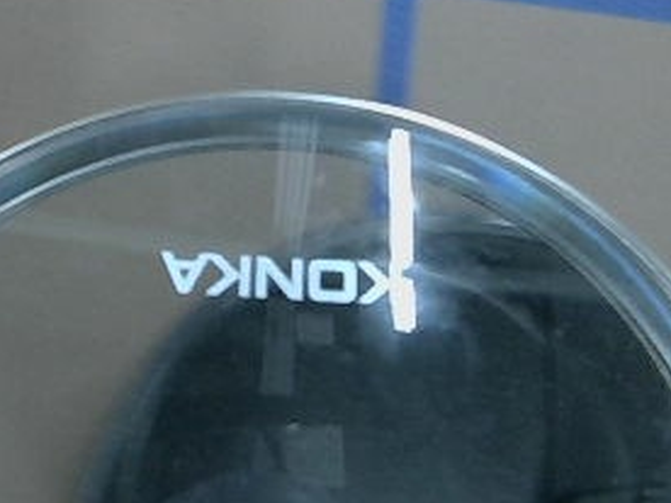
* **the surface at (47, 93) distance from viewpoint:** 31.9 cm
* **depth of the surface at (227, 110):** 21.6 cm
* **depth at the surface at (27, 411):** 29.9 cm
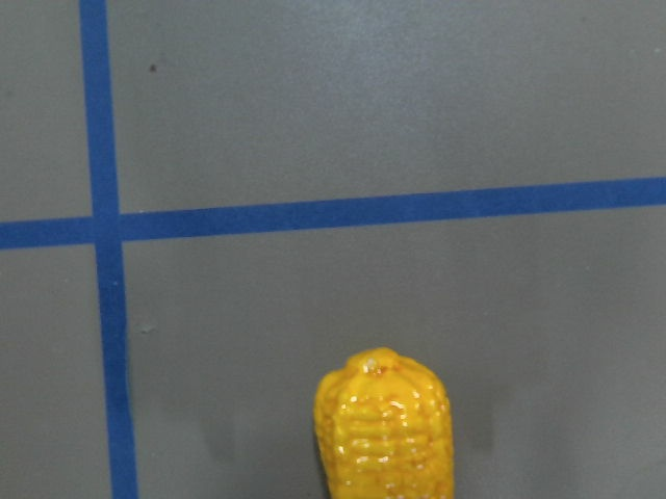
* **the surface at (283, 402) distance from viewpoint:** 17.5 cm
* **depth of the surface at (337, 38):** 17.2 cm
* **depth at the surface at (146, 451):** 17.7 cm
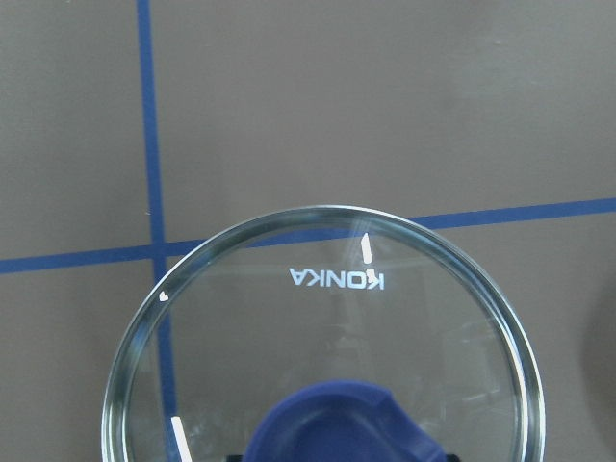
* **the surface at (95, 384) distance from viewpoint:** 31.3 cm
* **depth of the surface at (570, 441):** 29.9 cm
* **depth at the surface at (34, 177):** 33.3 cm
